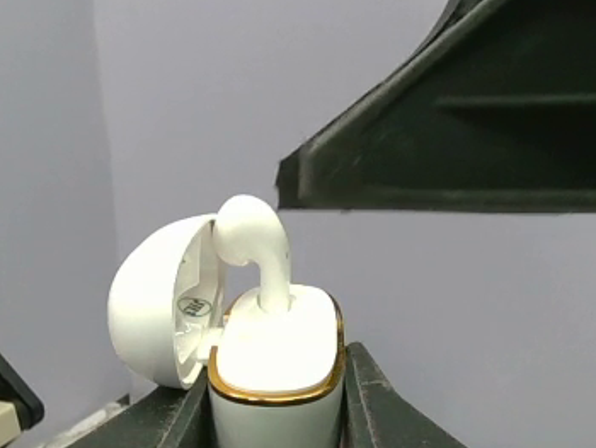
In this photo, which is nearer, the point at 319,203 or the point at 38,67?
the point at 319,203

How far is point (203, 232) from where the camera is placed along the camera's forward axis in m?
0.13

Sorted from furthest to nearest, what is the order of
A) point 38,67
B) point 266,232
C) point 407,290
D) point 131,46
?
point 131,46
point 38,67
point 407,290
point 266,232

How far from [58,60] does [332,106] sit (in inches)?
13.36

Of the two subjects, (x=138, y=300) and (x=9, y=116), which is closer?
(x=138, y=300)

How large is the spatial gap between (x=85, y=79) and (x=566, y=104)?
79.3 centimetres

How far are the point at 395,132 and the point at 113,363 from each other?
2.848ft

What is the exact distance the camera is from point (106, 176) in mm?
902

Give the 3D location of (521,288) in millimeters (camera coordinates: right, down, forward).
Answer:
(231, 67, 678)

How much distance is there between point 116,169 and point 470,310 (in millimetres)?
497

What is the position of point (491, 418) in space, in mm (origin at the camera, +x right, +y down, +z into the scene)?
(214, 215, 719)

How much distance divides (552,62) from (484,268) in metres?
0.56

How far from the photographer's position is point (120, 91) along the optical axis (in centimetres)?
87.1

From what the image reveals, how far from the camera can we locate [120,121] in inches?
34.71

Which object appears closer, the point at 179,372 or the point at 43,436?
the point at 179,372

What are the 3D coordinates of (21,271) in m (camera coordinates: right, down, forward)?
(-0.327, 0.057, 0.790)

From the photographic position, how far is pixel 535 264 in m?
0.67

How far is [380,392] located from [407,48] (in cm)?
62.3

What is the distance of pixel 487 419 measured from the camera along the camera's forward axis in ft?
2.37

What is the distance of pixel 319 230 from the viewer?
77.4 cm

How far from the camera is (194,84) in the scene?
0.82 metres

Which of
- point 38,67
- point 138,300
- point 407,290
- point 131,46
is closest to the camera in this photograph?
point 138,300

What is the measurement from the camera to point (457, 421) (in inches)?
29.10
